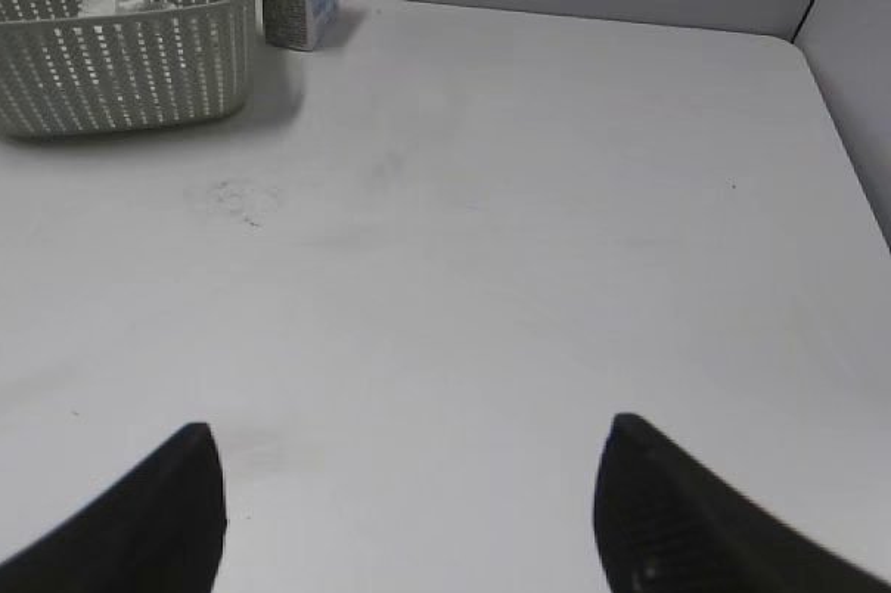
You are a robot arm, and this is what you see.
Are my fingertips within 33 centimeters of the basket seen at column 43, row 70? (Y/N)
N
